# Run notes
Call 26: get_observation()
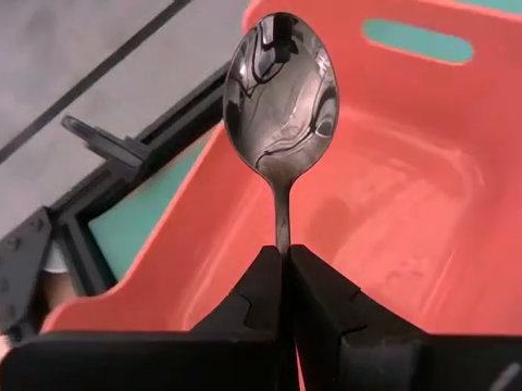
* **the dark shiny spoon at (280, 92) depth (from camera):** 12 centimetres
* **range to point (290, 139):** 12 centimetres
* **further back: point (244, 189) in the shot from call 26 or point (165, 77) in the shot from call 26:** point (165, 77) in the shot from call 26
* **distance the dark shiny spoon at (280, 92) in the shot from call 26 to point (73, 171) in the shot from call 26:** 149 centimetres
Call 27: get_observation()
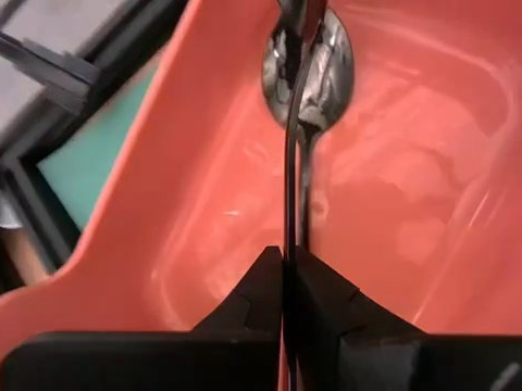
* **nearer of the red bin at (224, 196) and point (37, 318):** point (37, 318)
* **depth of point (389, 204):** 15 centimetres
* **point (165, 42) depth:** 18 centimetres
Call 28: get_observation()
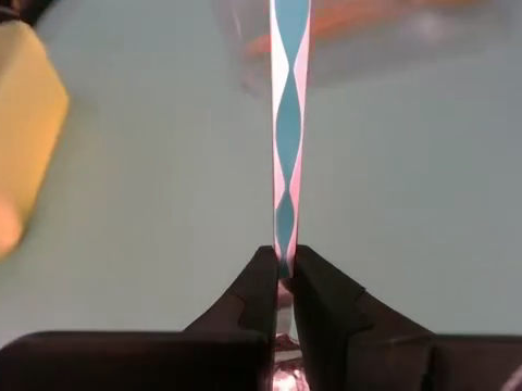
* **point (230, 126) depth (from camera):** 27 centimetres
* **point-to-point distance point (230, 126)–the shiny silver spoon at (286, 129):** 19 centimetres
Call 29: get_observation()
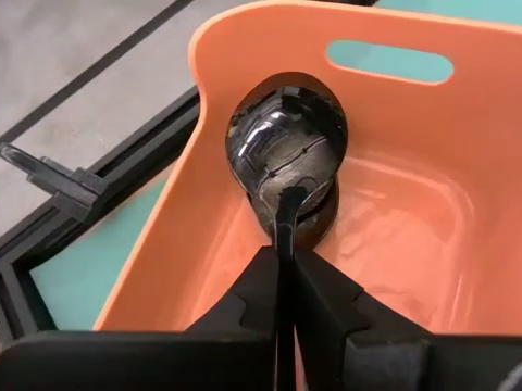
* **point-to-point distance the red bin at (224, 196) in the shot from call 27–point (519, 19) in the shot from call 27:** 13 centimetres
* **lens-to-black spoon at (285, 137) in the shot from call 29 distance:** 11 centimetres
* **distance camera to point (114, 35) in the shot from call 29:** 167 centimetres
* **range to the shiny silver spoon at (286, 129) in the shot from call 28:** 9 centimetres
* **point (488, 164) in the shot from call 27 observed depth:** 14 centimetres
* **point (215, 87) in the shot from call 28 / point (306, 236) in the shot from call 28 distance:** 16 centimetres
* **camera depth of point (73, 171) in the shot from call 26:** 139 centimetres
